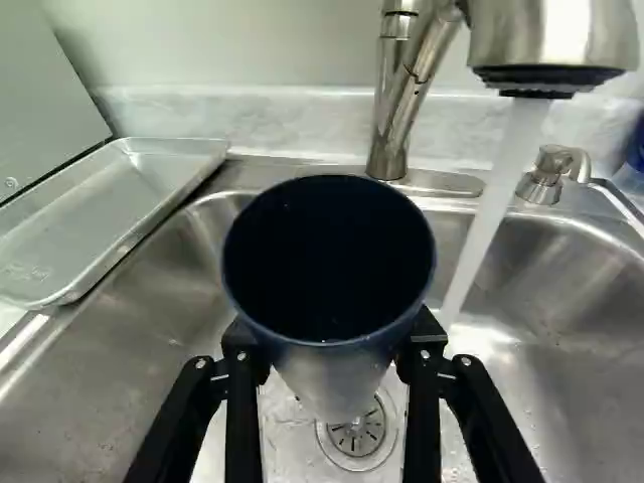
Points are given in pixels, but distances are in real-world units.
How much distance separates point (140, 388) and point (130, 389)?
0.047ft

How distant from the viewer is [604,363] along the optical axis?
25.5 cm

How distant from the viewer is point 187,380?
110 mm

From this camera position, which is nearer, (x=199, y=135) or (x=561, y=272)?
(x=561, y=272)

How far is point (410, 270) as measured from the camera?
0.376 ft

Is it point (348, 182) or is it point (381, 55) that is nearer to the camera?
point (348, 182)

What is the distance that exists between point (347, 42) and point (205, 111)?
0.250 metres

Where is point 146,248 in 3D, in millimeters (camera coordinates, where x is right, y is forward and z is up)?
(-210, 269, 5)

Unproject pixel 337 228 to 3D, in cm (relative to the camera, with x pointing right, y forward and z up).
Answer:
(0.3, 13.7, 1.3)

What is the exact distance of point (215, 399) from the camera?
11.3 cm

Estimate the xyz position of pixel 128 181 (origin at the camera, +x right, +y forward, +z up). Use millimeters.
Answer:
(-320, 370, 110)

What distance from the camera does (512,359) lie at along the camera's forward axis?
1.134 ft

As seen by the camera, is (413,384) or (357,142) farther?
(357,142)

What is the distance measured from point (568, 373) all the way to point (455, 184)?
283mm

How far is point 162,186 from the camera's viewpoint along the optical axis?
1.154ft

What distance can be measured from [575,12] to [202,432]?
0.691 ft

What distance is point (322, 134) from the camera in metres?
0.387

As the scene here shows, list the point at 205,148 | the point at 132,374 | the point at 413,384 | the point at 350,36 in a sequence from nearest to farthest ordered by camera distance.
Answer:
the point at 413,384
the point at 132,374
the point at 350,36
the point at 205,148

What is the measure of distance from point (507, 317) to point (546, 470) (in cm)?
18.0

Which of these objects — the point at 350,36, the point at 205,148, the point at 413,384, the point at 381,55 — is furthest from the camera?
the point at 205,148

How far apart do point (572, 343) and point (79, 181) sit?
2.443ft

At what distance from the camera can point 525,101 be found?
3.36 inches

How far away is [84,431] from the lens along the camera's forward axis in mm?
214
